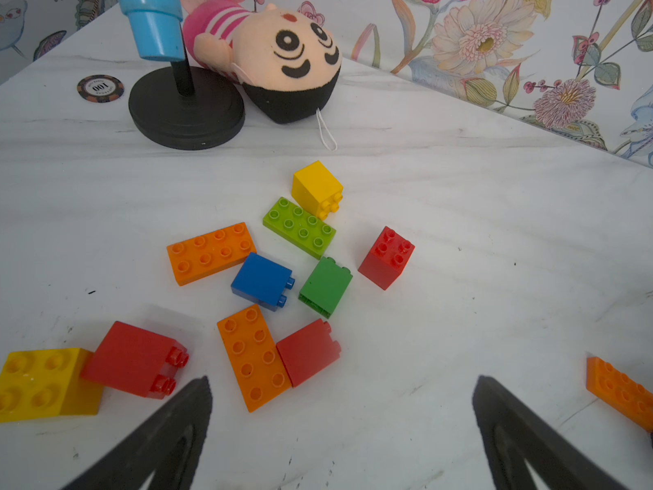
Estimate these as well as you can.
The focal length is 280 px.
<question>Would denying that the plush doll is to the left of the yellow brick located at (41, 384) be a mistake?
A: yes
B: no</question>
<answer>B</answer>
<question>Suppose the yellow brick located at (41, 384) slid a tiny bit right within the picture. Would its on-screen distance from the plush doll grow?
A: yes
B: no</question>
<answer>B</answer>
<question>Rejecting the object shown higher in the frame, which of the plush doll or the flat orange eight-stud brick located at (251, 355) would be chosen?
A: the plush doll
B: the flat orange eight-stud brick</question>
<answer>B</answer>
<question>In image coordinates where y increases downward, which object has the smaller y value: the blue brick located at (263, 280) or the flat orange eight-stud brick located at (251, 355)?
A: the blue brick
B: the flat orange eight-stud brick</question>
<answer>A</answer>
